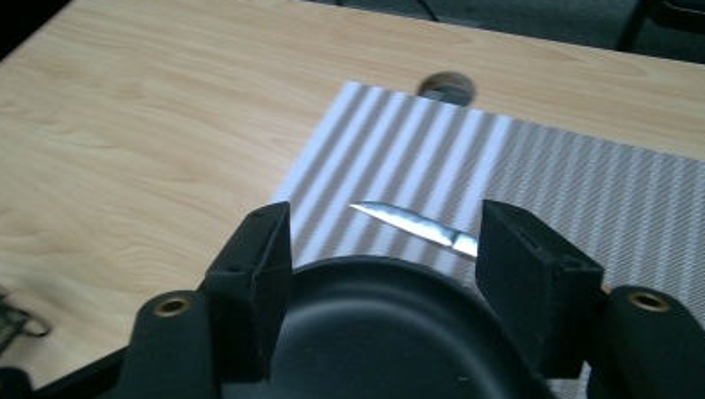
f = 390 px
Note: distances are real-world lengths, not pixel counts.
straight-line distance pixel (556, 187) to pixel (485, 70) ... 5.0 in
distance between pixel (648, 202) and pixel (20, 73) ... 25.9 in
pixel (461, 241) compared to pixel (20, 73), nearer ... Pixel (461, 241)
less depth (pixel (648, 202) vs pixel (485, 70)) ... Pixel (648, 202)
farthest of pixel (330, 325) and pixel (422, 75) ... Pixel (422, 75)
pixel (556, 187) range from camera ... 10.7 in
